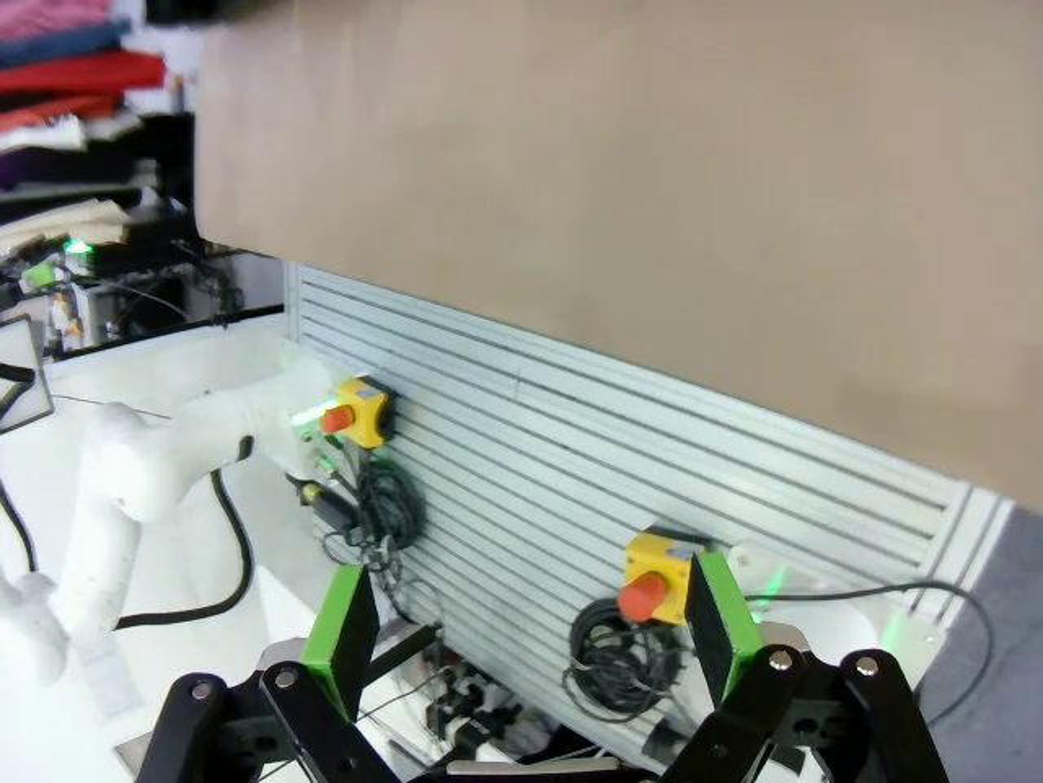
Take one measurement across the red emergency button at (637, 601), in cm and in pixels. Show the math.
Physical span ≈ 5.2 cm
Edges: (624, 615), (662, 577)
Span in pixels = √((662 - 624)² + (615 - 577)²) = 54 px
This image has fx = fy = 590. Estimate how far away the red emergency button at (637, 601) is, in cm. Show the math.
Depth = focal length · physical span / span in pixels = 590 · 5.2 / 54 = 56.8 cm
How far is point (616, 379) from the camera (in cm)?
59.9
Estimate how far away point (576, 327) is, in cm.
45.0
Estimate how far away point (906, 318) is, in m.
0.295
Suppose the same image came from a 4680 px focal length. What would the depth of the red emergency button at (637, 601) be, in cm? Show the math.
Depth = focal length · physical span / span in pixels = 4680 · 5.2 / 54 = 450.7 cm
